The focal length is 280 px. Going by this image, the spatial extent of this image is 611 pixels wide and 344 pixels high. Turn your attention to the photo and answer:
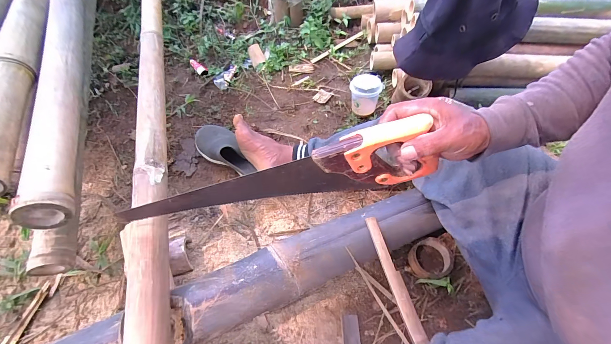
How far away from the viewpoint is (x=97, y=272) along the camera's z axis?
65.4cm

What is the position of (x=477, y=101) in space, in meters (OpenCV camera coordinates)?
(0.483, -0.198, 0.786)

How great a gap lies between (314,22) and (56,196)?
936 millimetres

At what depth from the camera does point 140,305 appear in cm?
38.5

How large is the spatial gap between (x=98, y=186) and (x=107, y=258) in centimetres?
23.2

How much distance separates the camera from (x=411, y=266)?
0.583 metres

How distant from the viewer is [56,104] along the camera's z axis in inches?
20.56

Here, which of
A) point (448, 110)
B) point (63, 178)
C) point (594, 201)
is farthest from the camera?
point (63, 178)

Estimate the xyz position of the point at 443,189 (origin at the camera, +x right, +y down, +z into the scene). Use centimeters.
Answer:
(24.4, 3.2, 49.6)

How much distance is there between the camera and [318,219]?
26.74 inches

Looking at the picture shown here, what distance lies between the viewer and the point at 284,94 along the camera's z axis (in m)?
0.949

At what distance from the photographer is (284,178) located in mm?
376

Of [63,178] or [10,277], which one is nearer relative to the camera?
[63,178]

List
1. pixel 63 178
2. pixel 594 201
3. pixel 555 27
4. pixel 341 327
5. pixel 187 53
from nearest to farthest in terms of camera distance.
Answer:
pixel 594 201
pixel 63 178
pixel 341 327
pixel 555 27
pixel 187 53

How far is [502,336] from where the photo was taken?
0.239 meters

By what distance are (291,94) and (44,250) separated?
2.405 feet

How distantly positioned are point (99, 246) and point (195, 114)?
46.0 centimetres

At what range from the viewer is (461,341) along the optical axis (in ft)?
0.818

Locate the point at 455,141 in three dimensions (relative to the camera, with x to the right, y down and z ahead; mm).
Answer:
(164, -34, 305)

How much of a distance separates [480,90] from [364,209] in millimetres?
545

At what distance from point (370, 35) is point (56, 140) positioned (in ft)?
3.105

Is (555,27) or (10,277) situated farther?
(555,27)

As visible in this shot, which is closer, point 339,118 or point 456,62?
point 456,62
